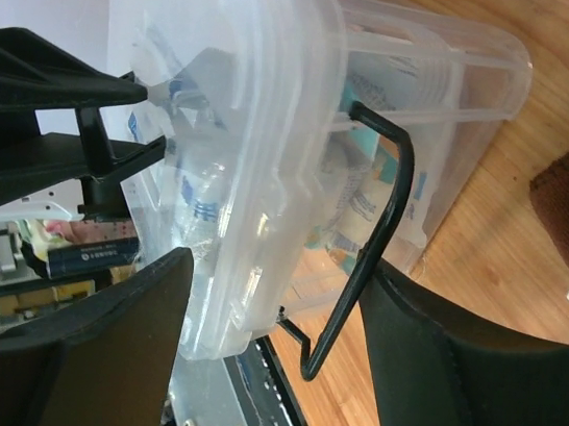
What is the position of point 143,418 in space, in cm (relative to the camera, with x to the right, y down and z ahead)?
(-3.6, 5.2, 10.4)

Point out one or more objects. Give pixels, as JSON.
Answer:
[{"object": "thin dark wire handle", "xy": [386, 225]}, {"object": "clear plastic rectangular medicine kit", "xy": [274, 114]}]

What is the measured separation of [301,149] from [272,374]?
1.254 feet

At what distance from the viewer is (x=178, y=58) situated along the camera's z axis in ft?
0.547

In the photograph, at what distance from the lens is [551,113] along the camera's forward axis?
0.164 metres

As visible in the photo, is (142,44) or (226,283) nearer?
(226,283)

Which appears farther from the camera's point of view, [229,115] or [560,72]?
[560,72]

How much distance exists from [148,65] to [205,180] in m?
0.093

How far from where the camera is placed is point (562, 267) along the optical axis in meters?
0.169

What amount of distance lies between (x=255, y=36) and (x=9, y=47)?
0.528ft

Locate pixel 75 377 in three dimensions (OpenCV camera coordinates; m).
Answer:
(-0.036, 0.029, 0.071)

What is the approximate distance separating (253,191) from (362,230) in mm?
110

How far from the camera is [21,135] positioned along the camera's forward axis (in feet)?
0.715

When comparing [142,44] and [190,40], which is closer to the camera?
[190,40]

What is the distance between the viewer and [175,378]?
2.823 feet

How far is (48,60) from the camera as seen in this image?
20.1 cm

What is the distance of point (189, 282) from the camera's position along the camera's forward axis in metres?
0.149

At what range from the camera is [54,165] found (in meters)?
0.191
